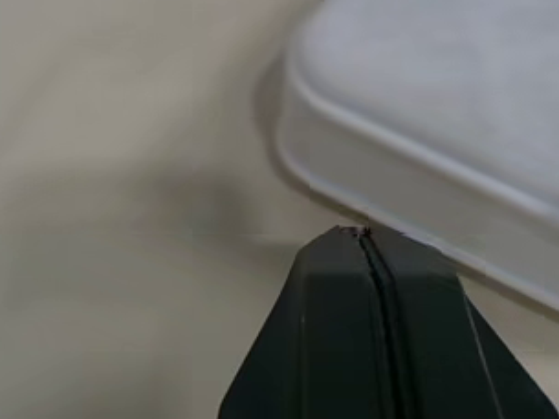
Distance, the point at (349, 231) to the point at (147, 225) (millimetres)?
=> 52
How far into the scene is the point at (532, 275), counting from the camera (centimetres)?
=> 11.5
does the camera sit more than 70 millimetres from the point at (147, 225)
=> Yes
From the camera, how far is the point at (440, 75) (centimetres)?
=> 11.4
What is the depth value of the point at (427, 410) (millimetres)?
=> 59
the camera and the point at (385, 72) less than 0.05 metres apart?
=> No
